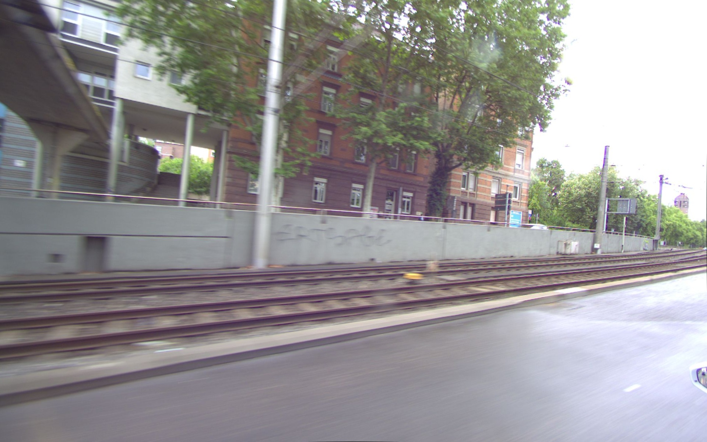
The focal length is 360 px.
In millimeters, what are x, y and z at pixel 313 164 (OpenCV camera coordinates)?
(-3500, -4622, 29423)

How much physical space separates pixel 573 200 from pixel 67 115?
66644mm

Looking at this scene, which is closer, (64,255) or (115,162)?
(64,255)

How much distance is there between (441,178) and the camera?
2908 centimetres

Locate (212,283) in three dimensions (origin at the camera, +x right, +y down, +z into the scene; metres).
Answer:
(-3.29, 1.32, 8.33)

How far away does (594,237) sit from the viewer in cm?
2678

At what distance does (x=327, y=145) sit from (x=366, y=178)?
6.37m

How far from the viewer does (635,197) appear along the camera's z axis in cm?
7017

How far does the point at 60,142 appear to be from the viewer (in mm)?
18649

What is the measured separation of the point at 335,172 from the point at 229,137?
8.66m

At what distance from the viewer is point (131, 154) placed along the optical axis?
2621 cm

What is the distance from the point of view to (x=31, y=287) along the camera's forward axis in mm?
7787

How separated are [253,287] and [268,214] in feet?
14.5

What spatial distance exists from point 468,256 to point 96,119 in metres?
19.9

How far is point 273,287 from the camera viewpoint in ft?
27.8

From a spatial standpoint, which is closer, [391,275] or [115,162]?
[391,275]

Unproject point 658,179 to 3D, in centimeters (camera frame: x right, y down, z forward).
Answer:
(3339, -467, 4009)

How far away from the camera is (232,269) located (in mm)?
10760

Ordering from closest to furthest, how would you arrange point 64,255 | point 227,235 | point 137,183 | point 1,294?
point 1,294, point 64,255, point 227,235, point 137,183

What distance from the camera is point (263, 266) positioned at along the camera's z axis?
453 inches

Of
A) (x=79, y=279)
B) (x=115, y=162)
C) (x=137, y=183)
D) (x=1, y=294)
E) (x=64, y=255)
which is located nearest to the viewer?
(x=1, y=294)

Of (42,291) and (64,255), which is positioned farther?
(64,255)

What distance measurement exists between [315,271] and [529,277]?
700cm
